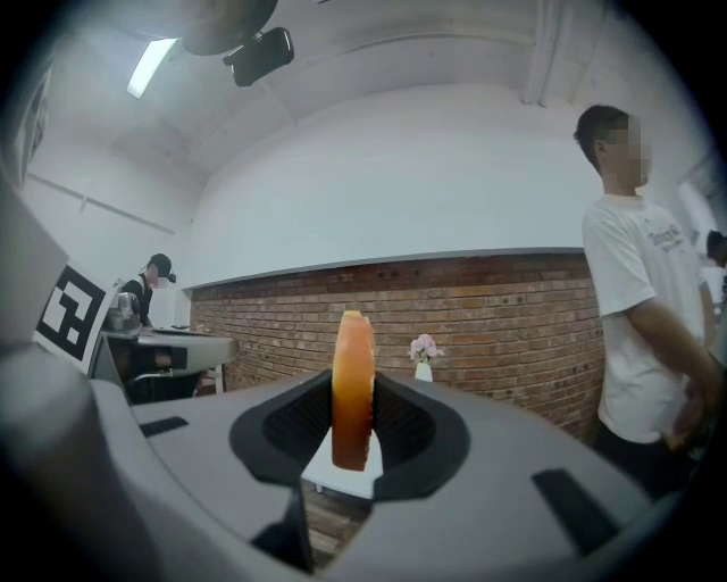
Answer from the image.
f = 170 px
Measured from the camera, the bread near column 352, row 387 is 9.7 centimeters away.
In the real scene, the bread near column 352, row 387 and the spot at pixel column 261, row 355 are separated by 128.0 centimeters, point to point.
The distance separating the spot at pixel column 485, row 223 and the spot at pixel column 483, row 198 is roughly 14.4 centimeters.
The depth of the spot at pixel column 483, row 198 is 67.2 centimeters.
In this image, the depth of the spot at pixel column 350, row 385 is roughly 9.7 centimeters.
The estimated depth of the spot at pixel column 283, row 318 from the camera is 107.9 centimeters.
